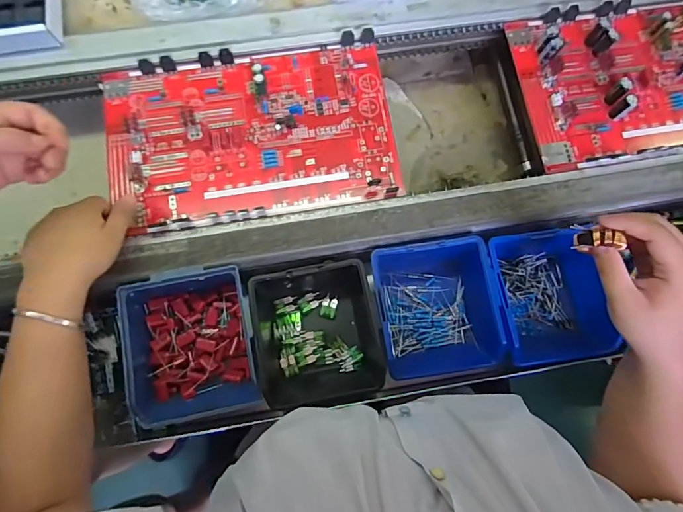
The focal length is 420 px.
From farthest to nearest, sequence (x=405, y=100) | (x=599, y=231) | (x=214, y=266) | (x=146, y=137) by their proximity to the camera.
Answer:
(x=405, y=100) > (x=146, y=137) > (x=214, y=266) > (x=599, y=231)

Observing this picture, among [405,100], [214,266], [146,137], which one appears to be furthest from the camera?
[405,100]

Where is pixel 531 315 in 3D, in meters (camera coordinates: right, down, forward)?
(0.216, 0.067, 0.483)

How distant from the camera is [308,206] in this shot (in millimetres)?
464

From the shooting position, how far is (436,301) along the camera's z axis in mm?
480

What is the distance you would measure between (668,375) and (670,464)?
7.9 cm

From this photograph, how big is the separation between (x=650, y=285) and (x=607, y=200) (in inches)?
7.52

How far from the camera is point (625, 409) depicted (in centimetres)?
36.4

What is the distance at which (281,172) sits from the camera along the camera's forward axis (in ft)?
1.550

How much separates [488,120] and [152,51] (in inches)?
17.60

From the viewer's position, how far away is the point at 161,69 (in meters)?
0.493

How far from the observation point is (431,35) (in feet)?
1.720

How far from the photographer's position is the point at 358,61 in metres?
0.504

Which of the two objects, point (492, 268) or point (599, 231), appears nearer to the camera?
point (599, 231)

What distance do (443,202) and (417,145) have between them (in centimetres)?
17.6

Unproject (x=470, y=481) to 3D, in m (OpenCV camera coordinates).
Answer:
(0.083, 0.146, 0.275)

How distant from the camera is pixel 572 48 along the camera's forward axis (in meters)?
0.524

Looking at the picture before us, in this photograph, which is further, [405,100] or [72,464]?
[405,100]

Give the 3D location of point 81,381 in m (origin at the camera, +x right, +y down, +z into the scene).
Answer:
(-0.224, 0.108, 0.365)

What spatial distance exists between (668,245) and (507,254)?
19.7cm

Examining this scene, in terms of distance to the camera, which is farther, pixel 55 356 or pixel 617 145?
pixel 617 145

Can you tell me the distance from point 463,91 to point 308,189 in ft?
1.044

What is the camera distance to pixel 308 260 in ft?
1.462
